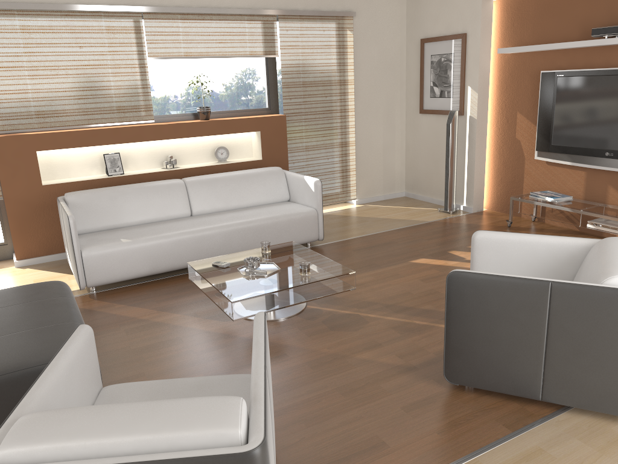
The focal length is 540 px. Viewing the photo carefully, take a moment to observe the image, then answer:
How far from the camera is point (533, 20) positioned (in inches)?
213

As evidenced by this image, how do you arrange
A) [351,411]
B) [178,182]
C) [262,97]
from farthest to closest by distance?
1. [262,97]
2. [178,182]
3. [351,411]

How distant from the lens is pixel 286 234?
16.4 feet

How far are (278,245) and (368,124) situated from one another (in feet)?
9.87

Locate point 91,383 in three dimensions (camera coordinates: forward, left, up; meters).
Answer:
(2.11, 0.86, -0.59)

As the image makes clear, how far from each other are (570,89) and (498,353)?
11.7 ft

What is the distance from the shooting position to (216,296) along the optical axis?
3.62 m

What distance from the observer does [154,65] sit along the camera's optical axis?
5555mm

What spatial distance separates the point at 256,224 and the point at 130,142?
159 centimetres

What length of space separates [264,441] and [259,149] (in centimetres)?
486

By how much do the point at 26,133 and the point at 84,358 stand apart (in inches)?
146

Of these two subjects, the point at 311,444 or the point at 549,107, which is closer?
the point at 311,444

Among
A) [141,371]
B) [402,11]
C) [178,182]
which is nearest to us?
[141,371]

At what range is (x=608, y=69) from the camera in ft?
15.6

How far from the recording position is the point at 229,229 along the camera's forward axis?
4691 mm

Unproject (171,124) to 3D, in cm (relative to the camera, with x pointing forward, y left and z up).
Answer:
(543, 139, 109)

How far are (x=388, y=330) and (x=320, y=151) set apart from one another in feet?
11.3

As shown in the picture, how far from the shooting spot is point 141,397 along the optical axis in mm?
2118

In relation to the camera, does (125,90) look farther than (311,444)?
Yes

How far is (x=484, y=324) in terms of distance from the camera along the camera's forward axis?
2.56m

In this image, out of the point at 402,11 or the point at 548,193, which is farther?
the point at 402,11

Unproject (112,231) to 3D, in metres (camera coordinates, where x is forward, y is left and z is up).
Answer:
(4.65, 1.71, 0.00)

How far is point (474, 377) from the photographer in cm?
266
